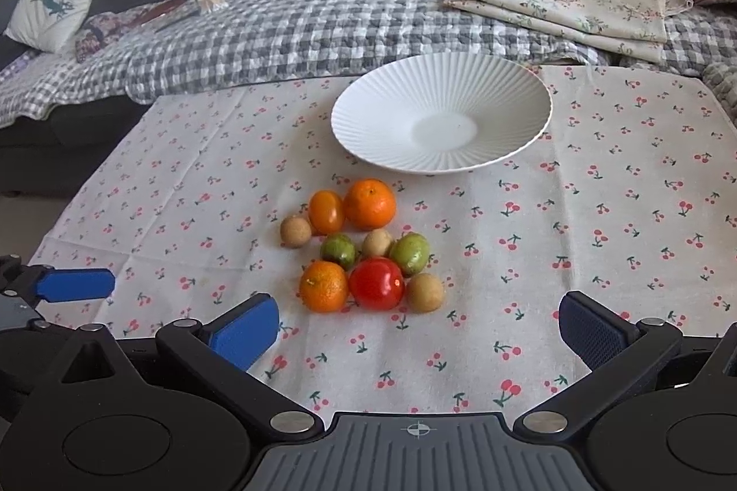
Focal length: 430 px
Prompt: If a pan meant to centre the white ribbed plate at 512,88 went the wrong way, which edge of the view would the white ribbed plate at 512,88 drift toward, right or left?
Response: right

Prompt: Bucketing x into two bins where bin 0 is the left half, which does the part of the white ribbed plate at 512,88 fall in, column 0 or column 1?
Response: column 1

